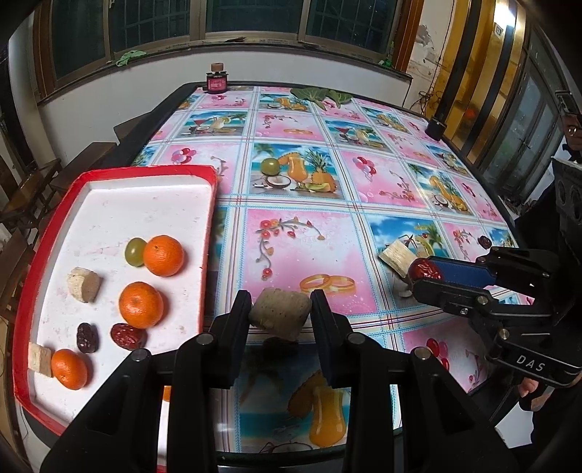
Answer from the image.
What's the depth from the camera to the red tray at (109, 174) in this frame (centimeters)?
around 22.3 cm

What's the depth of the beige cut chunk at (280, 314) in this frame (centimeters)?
around 10.4 cm

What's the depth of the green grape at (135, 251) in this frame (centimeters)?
around 17.0 cm

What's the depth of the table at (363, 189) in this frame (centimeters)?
around 30.1 cm

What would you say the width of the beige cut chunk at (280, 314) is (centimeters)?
around 2.7 cm

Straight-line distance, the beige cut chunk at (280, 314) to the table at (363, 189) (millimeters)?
around 254 mm

